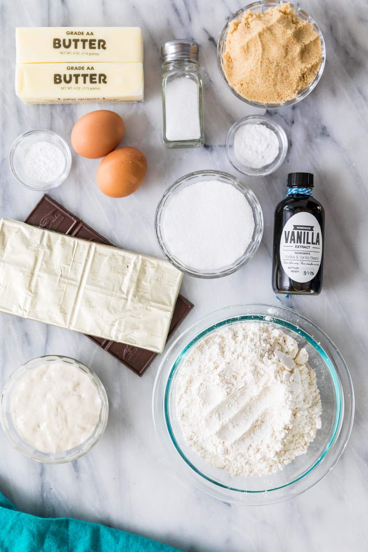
Length of the stick of butter near <79, 82>?
[A] 51.8 centimeters
[B] 107.2 centimeters
[C] 25.1 centimeters
[D] 12.1 centimeters
Answer: [D] 12.1 centimeters
Along its longest axis, how long is the glass salt shaker?
[A] 4.7 centimeters
[B] 10.0 centimeters
Answer: [B] 10.0 centimeters
Determine whether the teal rim glass bowl near <303, 463> is wider than 8.1 centimeters.
[A] No
[B] Yes
Answer: [B] Yes
Could a parallel gripper set to 7 centimeters close around the glass salt shaker?
[A] Yes
[B] No
Answer: [A] Yes
please estimate depth for the teal rim glass bowl near <303, 463>
[A] 181.3 centimeters
[B] 96.4 centimeters
[C] 51.2 centimeters
Answer: [C] 51.2 centimeters
how wide the vanilla extract bottle is?
[A] 9.3 centimeters
[B] 6.4 centimeters
[C] 13.5 centimeters
[D] 4.4 centimeters
Answer: [D] 4.4 centimeters
